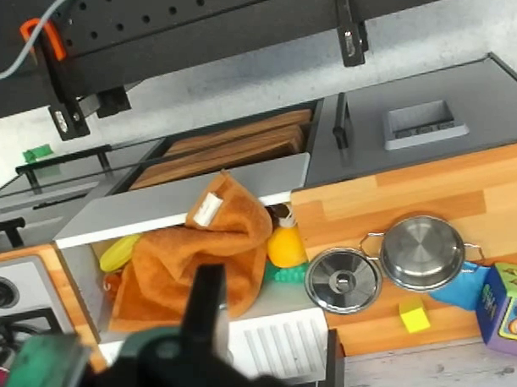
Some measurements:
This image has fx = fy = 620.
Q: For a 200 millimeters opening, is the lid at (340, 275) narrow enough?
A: Yes.
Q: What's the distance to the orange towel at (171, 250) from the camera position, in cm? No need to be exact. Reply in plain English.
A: The estimated depth of the orange towel at (171, 250) from the camera is 80 centimeters.
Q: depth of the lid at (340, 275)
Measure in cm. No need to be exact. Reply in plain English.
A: Relative to the camera, the lid at (340, 275) sits at a depth of 78 centimeters.
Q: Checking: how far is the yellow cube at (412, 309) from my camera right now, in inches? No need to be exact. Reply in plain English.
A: In this image, the depth of the yellow cube at (412, 309) is roughly 30 inches.
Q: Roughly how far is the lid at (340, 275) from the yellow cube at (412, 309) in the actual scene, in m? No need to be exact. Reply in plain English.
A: The direct distance between the lid at (340, 275) and the yellow cube at (412, 309) works out to 0.10 meters.
